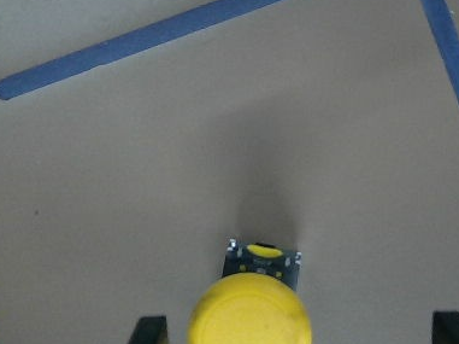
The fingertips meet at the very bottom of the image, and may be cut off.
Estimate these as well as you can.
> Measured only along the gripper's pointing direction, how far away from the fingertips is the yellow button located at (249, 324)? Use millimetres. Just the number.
9
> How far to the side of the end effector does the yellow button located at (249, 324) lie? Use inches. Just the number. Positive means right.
-0.5
